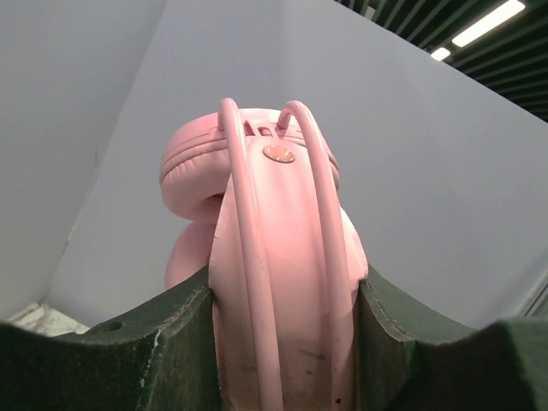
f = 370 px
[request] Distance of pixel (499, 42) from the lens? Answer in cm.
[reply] 258.9
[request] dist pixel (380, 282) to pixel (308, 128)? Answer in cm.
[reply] 5.6
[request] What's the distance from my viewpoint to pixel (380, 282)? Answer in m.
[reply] 0.103
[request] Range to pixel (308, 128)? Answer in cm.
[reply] 12.5
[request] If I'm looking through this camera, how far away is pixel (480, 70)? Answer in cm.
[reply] 308.4
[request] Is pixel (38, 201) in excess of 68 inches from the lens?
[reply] nope
